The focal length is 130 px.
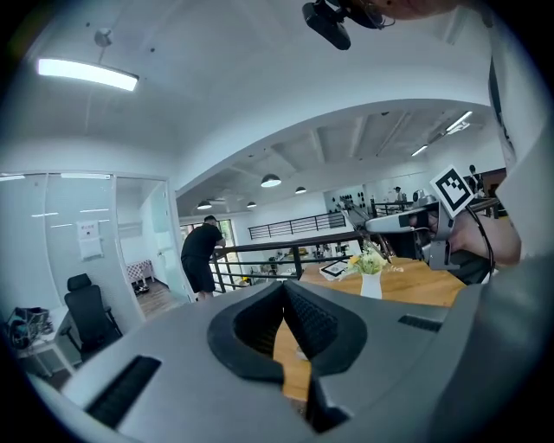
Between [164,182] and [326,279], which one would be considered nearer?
[326,279]

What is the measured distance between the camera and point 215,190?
556.4cm

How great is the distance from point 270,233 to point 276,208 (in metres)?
1.548

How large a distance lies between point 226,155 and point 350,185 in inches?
256.85

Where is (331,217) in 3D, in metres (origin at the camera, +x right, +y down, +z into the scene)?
(3.003, -0.138, 6.994)

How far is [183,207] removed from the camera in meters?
4.337

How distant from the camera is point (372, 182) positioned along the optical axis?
5.995 m

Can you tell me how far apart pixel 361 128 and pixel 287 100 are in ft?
12.426

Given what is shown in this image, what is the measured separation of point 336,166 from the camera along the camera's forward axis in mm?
6273

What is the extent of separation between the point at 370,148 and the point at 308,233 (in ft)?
17.716

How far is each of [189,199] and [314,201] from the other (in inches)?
240.16

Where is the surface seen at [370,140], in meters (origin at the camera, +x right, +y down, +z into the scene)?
(3.820, -3.316, 4.285)

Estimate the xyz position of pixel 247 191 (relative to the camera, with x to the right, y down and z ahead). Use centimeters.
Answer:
(-175.6, -161.4, 719.7)

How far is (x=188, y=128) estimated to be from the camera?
1878 mm

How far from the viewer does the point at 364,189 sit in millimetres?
6891

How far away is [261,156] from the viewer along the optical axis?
4.326 m

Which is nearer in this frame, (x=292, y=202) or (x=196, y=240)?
(x=196, y=240)

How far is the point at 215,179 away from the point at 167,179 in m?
3.331

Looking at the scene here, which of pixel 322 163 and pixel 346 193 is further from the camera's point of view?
pixel 346 193

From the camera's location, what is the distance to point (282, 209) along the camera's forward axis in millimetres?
7698

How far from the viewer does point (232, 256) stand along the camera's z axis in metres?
7.269

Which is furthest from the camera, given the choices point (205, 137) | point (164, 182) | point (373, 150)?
point (373, 150)

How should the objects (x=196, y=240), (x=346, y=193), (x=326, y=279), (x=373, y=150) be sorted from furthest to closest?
(x=346, y=193) > (x=373, y=150) > (x=196, y=240) > (x=326, y=279)
